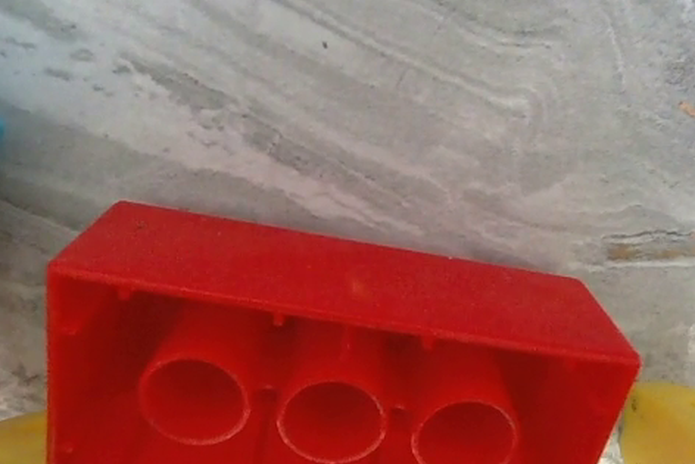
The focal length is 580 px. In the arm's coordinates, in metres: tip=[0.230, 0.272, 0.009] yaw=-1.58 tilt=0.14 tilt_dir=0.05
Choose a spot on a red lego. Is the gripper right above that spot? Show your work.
Red lego: pixel (249, 373)
Going straight down, the gripper lands at: (373, 415)
Gap right in the image ≈ -0.013 m
Gap up in the image ≈ 0.024 m
Image right, in the arm's axes = (cos(yaw), sin(yaw)) = (cos(-1.58), sin(-1.58)) = (-0.009, -1.000)
Image up, in the arm's axes = (-sin(yaw), cos(yaw)) = (1.000, -0.009)
Move = gap right × image right + gap up × image up = -0.013 × (-0.009, -1.000) + 0.024 × (1.000, -0.009) = (0.024, 0.013) m
Goal = tip + move = (0.230, 0.272) + (0.024, 0.013) = (0.254, 0.285) m
Length of the move = √(0.024² + 0.013²) = 0.027 m
Lined up (within 0.02 m)? 0.027 ≥ 0.02, so no
